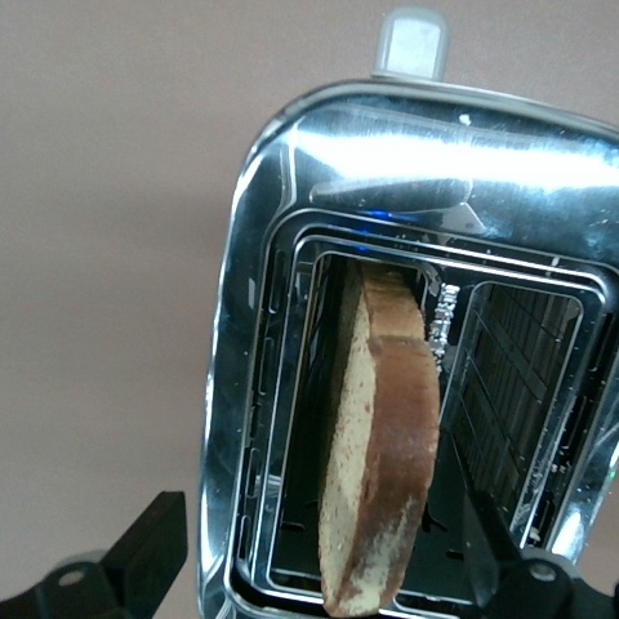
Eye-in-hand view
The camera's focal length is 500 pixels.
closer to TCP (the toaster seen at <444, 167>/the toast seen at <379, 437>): the toast
